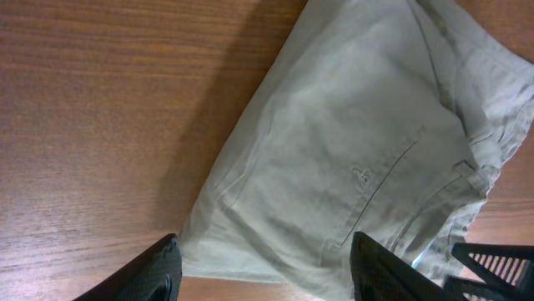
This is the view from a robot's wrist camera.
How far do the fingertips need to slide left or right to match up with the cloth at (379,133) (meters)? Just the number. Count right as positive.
0.108
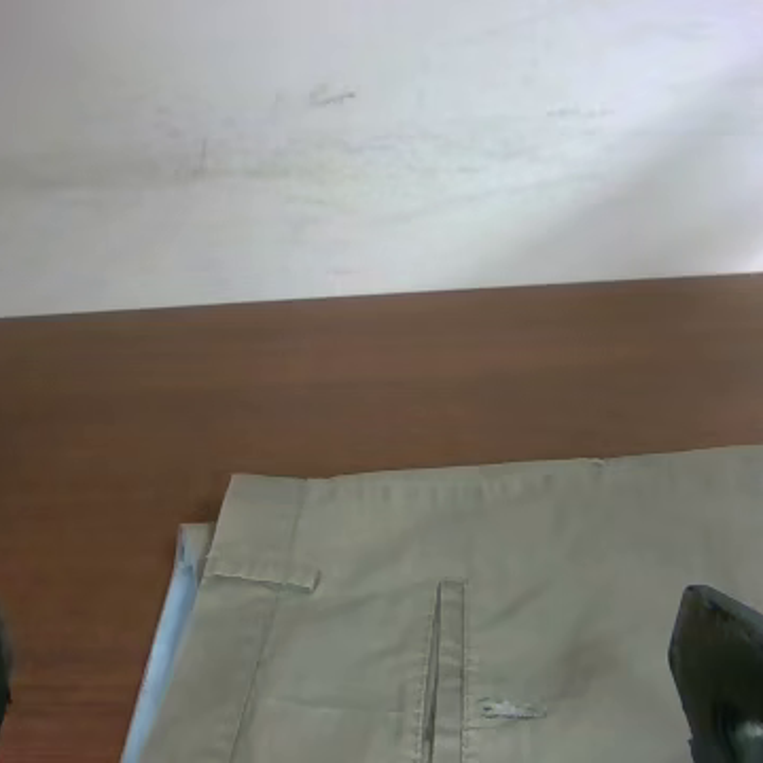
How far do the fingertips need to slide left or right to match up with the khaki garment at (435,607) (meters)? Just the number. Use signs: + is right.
0.041
